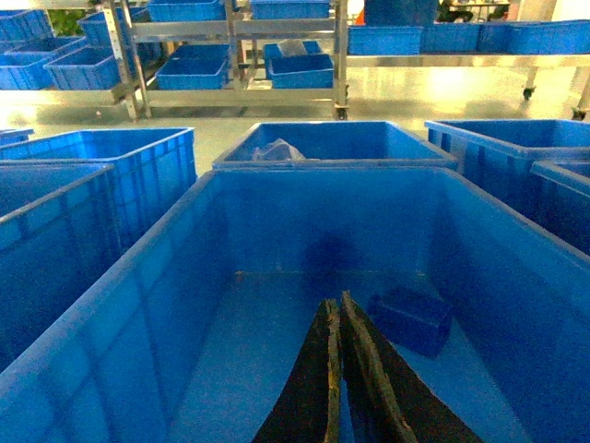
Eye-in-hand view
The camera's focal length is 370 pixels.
Which one is more distant from the lens: pixel column 42, row 369 or pixel column 456, row 219?
Answer:
pixel column 456, row 219
Do you think pixel column 170, row 283 or pixel column 86, row 240 is closer to the camera?
Answer:
pixel column 170, row 283
Roughly how much farther back than pixel column 373, row 413 is pixel column 100, row 192, in cm?
Answer:
44.3
Give the depth of pixel column 289, row 319 relative to the camera. (Unit: cm)
Answer:
44.8
If you measured straight from pixel column 42, row 369 to pixel column 86, row 240 with a ruler, what would you get, in cm?
Answer:
35.9
Taking depth into account, what's the distance between pixel column 100, row 192 and pixel column 373, row 413, in cm?
Answer:
53.6
